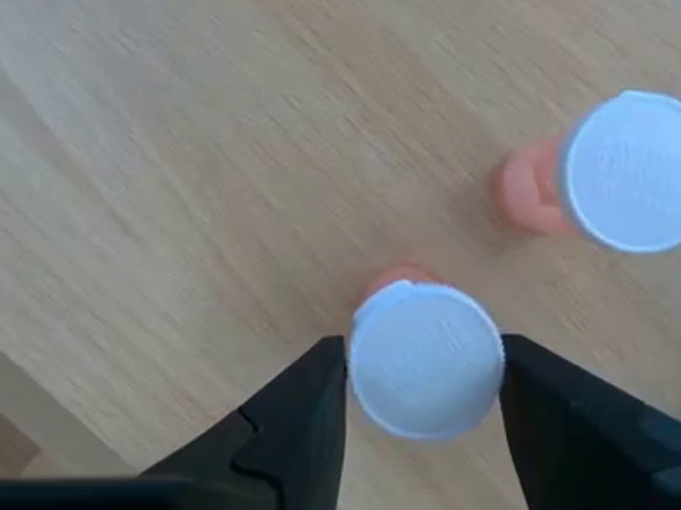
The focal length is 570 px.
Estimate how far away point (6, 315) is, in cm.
15.3
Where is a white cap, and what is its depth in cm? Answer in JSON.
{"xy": [641, 156], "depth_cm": 9.2}
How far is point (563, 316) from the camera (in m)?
0.156
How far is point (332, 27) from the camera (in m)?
0.147
